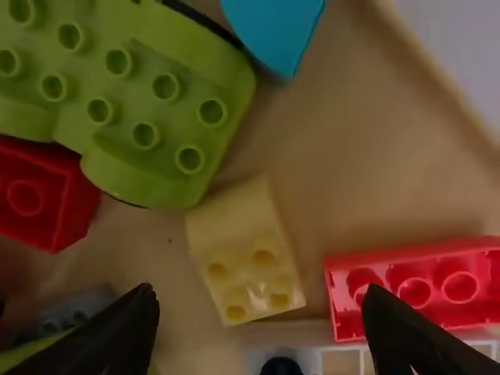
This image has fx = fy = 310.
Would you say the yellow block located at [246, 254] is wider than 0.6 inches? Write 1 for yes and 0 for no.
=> 1
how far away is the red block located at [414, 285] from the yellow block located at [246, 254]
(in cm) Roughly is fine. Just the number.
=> 6
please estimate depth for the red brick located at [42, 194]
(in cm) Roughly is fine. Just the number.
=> 10
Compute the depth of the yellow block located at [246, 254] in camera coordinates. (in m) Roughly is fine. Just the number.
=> 0.11
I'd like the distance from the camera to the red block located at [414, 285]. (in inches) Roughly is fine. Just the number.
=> 4
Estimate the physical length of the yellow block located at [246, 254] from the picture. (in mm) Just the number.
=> 51
